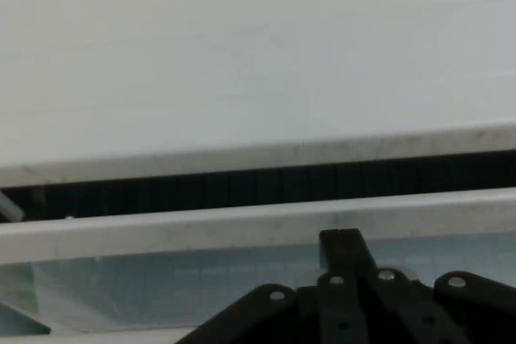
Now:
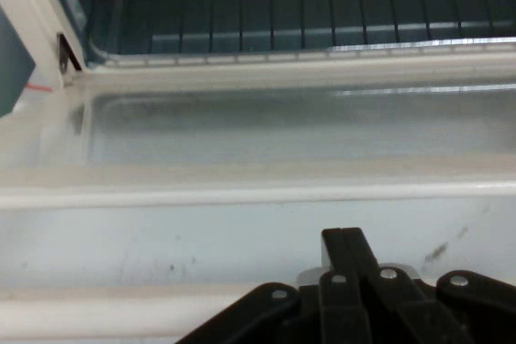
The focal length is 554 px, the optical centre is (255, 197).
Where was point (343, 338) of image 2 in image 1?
on the gripper
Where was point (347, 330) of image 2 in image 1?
on the gripper
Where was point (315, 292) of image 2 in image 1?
on the gripper
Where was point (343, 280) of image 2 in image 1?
on the gripper
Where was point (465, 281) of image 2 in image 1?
on the gripper
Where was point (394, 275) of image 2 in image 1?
on the gripper
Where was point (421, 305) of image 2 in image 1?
on the gripper
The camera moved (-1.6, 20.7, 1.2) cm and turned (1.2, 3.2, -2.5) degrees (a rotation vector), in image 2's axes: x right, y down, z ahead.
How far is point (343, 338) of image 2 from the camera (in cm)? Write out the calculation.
Match in image 1: it moves with the camera, so can't triangulate
Estimated depth ≈ 11.3 cm
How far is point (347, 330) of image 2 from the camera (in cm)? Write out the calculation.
Match in image 1: it moves with the camera, so can't triangulate
Estimated depth ≈ 11.6 cm
